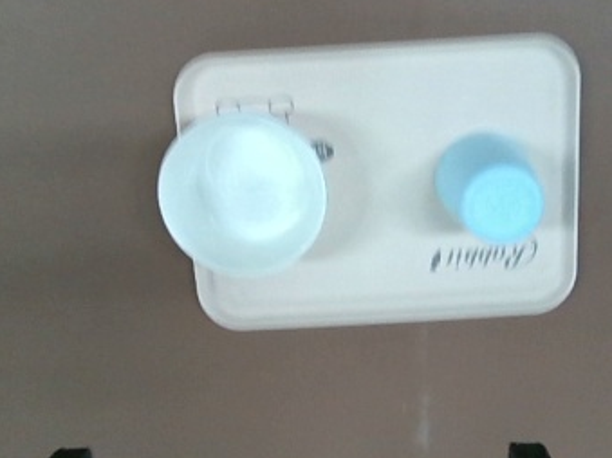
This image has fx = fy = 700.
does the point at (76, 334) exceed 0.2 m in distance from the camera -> Yes.
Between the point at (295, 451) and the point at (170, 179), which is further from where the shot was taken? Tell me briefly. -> The point at (295, 451), it's more distant.
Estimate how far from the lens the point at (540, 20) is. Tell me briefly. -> Looks like 0.503 m.
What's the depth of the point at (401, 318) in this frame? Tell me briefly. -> Its depth is about 0.576 m.
